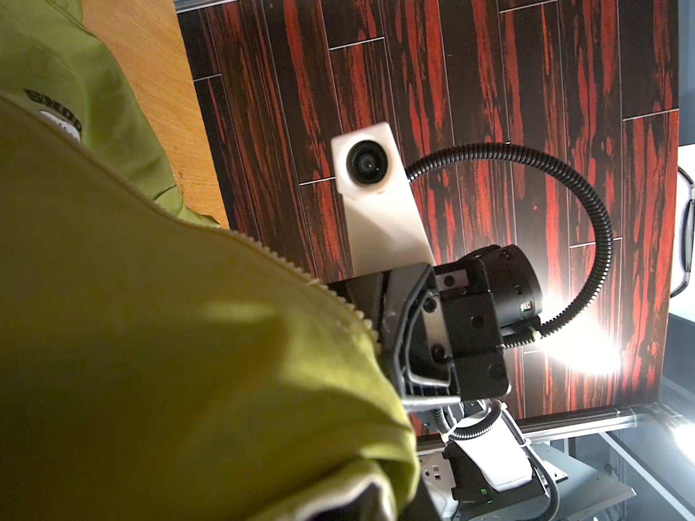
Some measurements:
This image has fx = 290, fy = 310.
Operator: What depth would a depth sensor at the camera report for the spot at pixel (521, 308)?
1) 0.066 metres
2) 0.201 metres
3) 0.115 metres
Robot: 2) 0.201 metres
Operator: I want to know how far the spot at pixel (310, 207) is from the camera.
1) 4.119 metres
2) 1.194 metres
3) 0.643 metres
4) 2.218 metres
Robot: 3) 0.643 metres
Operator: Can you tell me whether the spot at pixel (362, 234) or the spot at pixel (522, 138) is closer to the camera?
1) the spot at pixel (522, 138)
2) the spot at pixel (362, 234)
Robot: 2) the spot at pixel (362, 234)
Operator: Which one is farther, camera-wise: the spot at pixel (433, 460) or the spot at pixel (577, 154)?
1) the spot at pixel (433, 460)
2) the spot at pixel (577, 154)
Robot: 2) the spot at pixel (577, 154)
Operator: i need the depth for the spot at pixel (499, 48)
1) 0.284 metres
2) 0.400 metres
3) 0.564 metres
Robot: 3) 0.564 metres
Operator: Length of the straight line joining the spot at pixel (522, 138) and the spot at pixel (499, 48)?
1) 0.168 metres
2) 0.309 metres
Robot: 1) 0.168 metres
